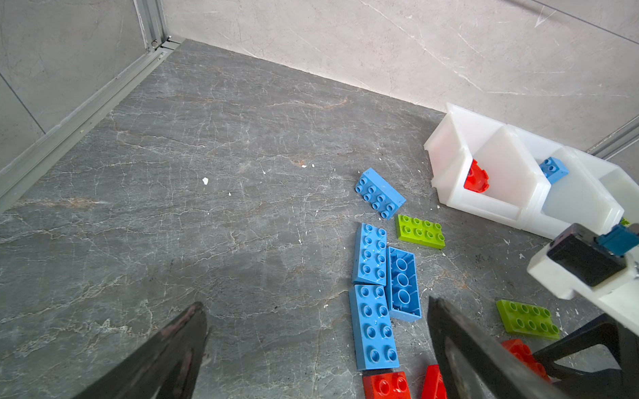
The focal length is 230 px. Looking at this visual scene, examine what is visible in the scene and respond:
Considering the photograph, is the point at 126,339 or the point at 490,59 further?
the point at 490,59

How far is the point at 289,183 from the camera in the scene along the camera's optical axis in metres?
0.31

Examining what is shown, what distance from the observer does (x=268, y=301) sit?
220 mm

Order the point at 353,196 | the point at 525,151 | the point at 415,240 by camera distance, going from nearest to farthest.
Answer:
the point at 415,240, the point at 353,196, the point at 525,151

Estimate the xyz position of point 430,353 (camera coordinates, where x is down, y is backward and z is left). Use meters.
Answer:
(0.143, -0.232, -0.111)

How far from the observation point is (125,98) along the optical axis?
317 mm

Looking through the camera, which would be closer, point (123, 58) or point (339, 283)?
point (339, 283)

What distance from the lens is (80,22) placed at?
0.32 meters

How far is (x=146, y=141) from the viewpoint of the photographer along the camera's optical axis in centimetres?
28.6

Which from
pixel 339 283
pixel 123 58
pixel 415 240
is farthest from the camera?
pixel 123 58

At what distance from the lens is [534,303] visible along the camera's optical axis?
0.30 m

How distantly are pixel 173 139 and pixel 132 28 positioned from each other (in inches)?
11.89

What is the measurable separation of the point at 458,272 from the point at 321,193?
0.20m

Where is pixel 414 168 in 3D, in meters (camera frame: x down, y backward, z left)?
(-0.051, -0.392, -0.165)

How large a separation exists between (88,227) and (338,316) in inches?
9.91

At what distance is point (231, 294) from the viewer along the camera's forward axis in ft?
0.71

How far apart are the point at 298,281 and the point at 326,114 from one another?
294mm

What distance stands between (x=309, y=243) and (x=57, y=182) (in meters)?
0.27

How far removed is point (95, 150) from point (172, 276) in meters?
0.18

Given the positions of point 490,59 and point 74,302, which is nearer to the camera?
point 74,302

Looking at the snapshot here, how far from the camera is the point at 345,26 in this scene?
0.46m

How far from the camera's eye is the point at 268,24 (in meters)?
0.46

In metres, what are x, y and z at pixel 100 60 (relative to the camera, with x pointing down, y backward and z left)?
(-0.215, -0.366, 0.362)
